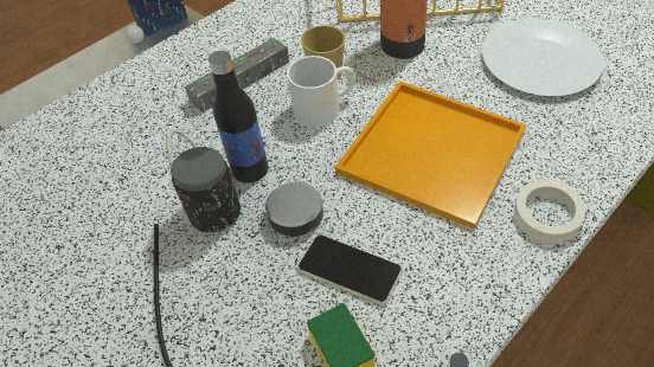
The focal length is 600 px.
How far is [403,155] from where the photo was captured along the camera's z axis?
0.998 metres

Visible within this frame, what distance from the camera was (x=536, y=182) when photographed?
2.997 feet

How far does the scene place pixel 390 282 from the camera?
2.770 feet

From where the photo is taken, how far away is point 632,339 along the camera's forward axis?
1.713 m

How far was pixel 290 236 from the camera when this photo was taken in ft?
2.989

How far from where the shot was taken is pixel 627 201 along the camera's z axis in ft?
6.645

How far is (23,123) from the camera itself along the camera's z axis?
1.117m

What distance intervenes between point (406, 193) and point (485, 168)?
145 millimetres

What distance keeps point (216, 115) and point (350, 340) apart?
1.223 ft

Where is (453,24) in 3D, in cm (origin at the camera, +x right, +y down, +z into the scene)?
(25.9, -32.8, 121.8)

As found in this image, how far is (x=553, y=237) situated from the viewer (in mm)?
858

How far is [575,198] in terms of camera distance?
88.8cm

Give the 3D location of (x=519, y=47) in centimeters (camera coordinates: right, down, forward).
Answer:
(37.8, -26.8, 115.1)

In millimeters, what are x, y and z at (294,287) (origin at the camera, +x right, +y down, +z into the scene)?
(-45, 147, 863)
